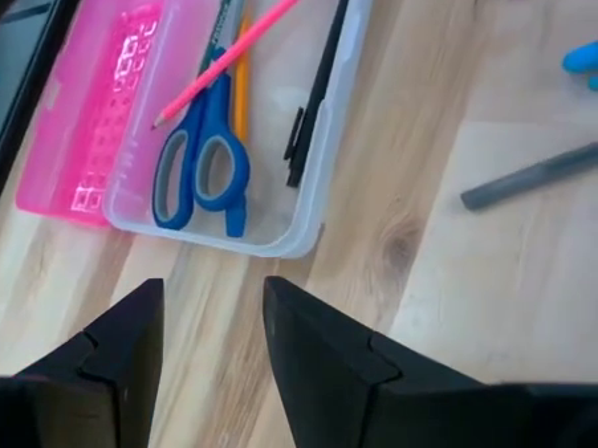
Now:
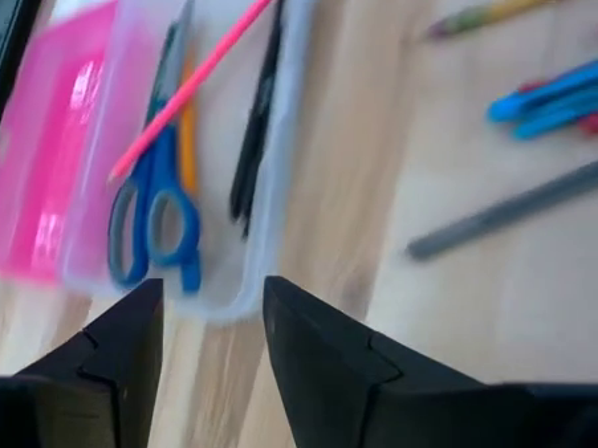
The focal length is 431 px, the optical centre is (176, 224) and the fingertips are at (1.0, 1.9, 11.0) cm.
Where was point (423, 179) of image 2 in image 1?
[485, 130]
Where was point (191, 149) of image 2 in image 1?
[246, 96]
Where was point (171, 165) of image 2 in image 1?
[224, 111]
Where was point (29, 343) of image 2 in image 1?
[67, 283]
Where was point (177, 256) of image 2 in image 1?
[223, 200]
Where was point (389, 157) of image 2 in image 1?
[451, 107]
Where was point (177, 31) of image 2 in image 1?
out of view
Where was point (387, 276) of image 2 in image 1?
[438, 224]
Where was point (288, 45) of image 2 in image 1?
out of view
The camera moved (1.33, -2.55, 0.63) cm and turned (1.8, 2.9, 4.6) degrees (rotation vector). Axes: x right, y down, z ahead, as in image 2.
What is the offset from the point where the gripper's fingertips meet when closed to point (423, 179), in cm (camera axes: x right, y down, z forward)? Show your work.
Same point in image 1: (485, 130)
Lens distortion: small
Without the rotation = (485, 130) rotated by (-1.8, -2.9, -4.6) degrees = (444, 124)
Shift in y = 124 - 179 = -55 px
Pixels from centre = 124 - 224 = -100 px
Depth = (focal length × move down - pixels from centre × move ahead) / shift = (431 × (-2.55) - (-100) × 0.63) / (-55) = (-1099.05 - (-63)) / (-55) = -1036.05 / (-55) = 18.8 cm
Right of the camera ≈ 10.9 cm
Down from the camera ≈ -2.0 cm
From the fingertips = (right, down, depth) - fingertips = (10.9, -2.0, 18.8) - (1.0, 1.9, 11.0) = (9.9, -3.9, 7.8) cm
If I closed now, would that point be between the fingertips? no
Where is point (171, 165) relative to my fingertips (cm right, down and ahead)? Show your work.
Same point in image 1: (224, 111)
Lens distortion: small
Without the rotation = (224, 111) rotated by (-1.8, -2.9, -4.6) degrees = (193, 123)
Shift in y = 123 - 165 = -42 px
Pixels from centre = 123 - 224 = -101 px
Depth = (focal length × move down - pixels from centre × move ahead) / shift = (431 × (-2.55) - (-101) × 0.63) / (-42) = (-1099.05 - (-63.63)) / (-42) = -1035.42 / (-42) = 24.7 cm
Right of the camera = (x - centre x) × depth / focal length = (171 - 176) × 24.7 / 431 = -0.3 cm
Down from the camera = (y - centre y) × depth / focal length = (165 - 224) × 24.7 / 431 = -3.4 cm
From the fingertips = (right, down, depth) - fingertips = (-0.3, -3.4, 24.7) - (1.0, 1.9, 11.0) = (-1.3, -5.3, 13.7) cm
If I closed now, would that point be between the fingertips? no
